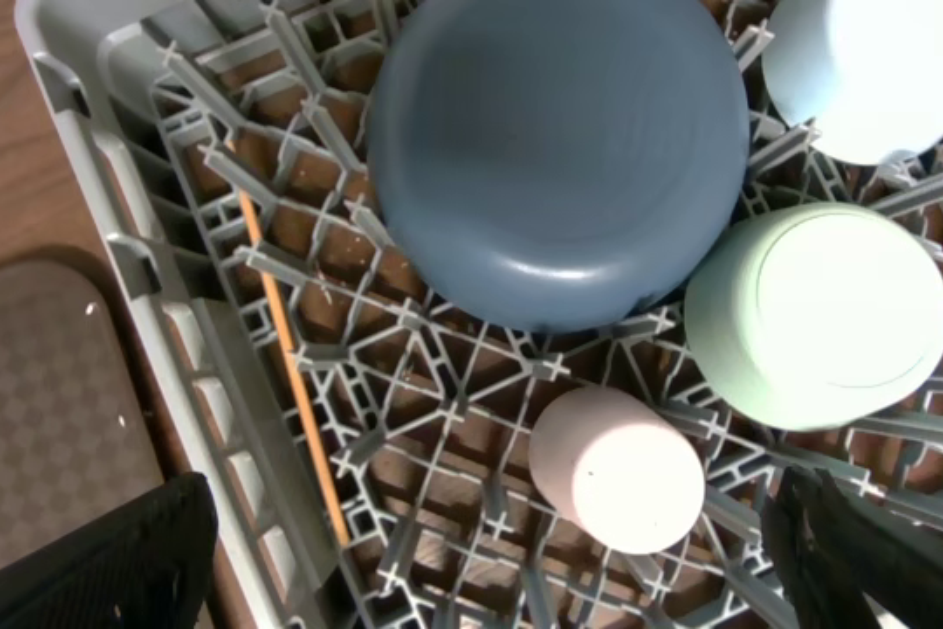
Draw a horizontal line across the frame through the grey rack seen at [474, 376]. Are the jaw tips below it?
yes
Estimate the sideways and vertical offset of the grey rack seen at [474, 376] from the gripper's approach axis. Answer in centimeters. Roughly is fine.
left by 1, down by 11
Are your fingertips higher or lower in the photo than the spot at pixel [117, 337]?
lower
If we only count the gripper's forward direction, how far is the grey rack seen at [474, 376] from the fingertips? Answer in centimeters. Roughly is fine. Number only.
22
